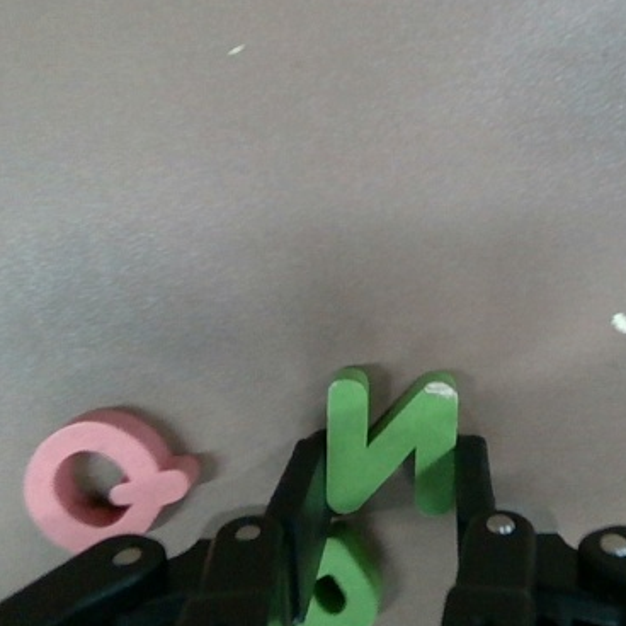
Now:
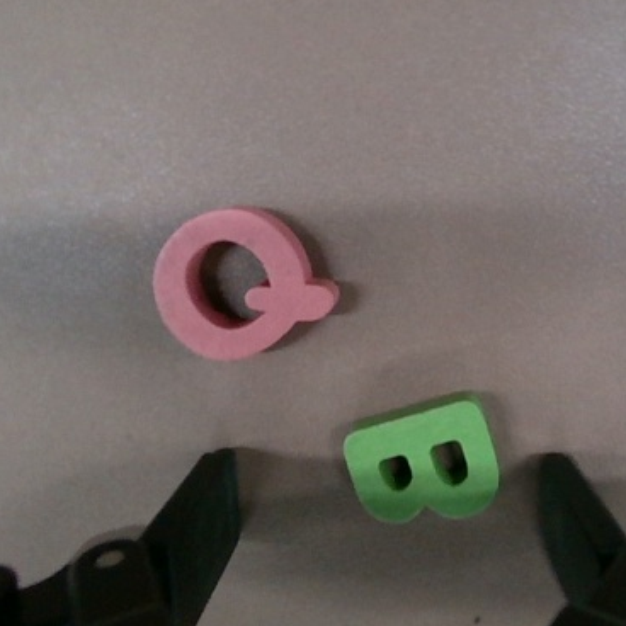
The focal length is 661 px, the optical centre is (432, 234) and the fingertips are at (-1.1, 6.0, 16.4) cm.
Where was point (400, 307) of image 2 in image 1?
[259, 462]
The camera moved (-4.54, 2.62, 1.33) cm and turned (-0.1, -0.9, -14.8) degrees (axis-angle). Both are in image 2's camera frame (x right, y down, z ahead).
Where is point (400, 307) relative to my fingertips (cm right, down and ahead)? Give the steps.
In image 1: (259, 462)
Lens distortion: small
With the camera's turn undone = (259, 462) rotated by (0.1, 0.9, 14.8) degrees = (218, 410)
Disparity in x = 218 − 400 = -182 px
Pixels from centre = 218 − 432 = -214 px
Depth = (focal length × move right − pixels from centre × move ahead) / disparity = (661 × (-4.54) − (-214) × 1.33) / (-182) = (-3000.94 − (-284.62)) / (-182) = -2716.32 / (-182) = 14.9 cm
Right of the camera = (x − centre x) × depth / focal length = (400 − 432) × 14.9 / 661 = -0.7 cm
Down from the camera = (y − centre y) × depth / focal length = (307 − 234) × 14.9 / 661 = 1.6 cm
From the fingertips = (right, down, depth) − fingertips = (-0.7, 1.6, 14.9) − (-1.1, 6.0, 16.4) = (0.4, -4.4, -1.5) cm
Between the fingers? no
